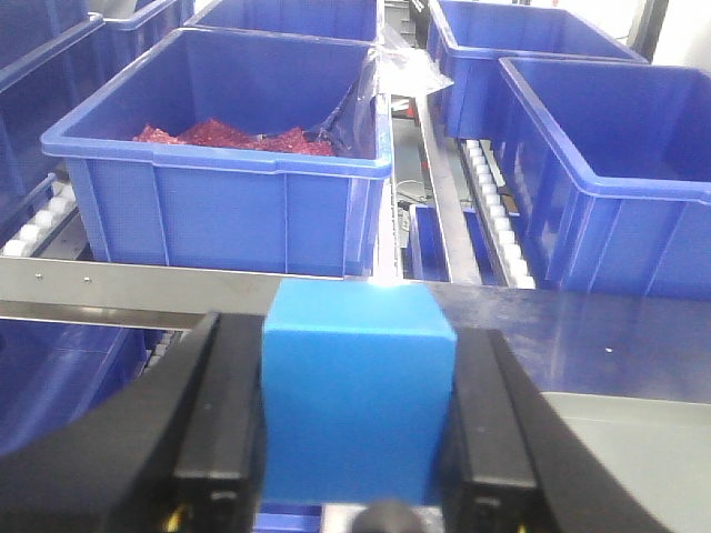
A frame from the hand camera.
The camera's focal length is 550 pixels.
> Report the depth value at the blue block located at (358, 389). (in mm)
98 millimetres.
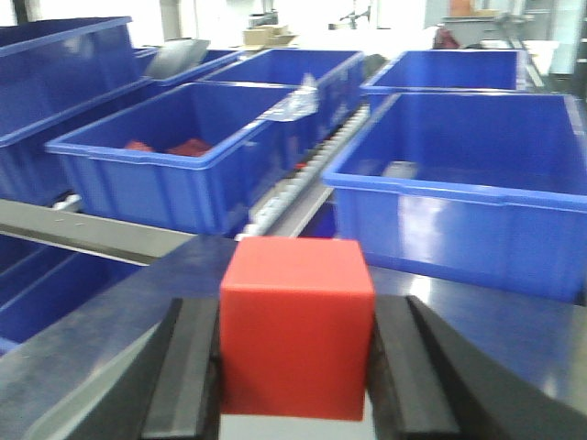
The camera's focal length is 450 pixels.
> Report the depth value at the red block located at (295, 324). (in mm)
101 millimetres.
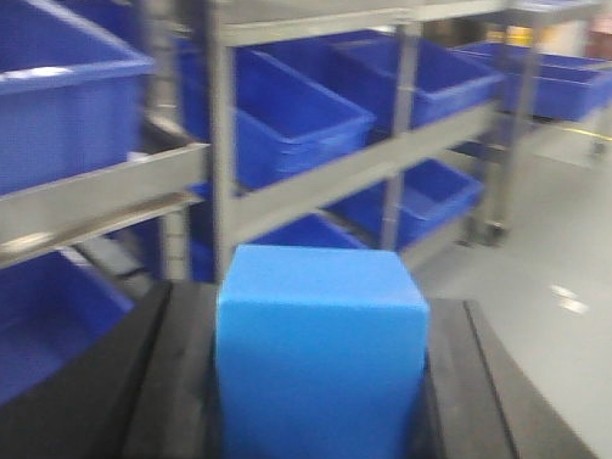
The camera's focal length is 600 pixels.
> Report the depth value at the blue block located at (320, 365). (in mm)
97 millimetres.
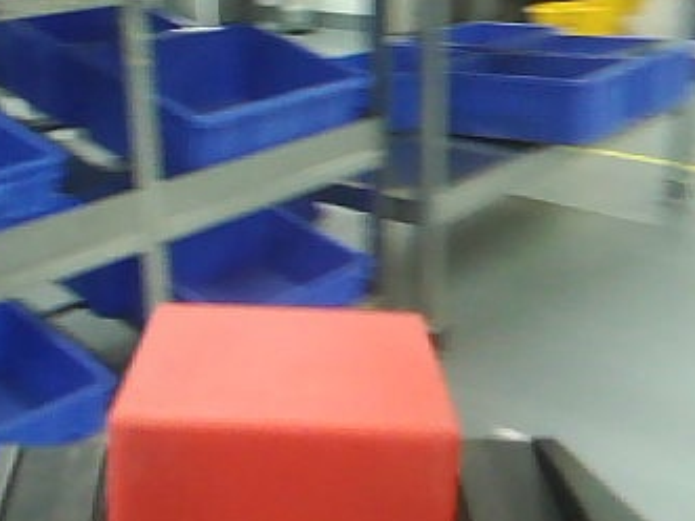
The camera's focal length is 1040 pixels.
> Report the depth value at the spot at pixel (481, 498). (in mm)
99 millimetres.
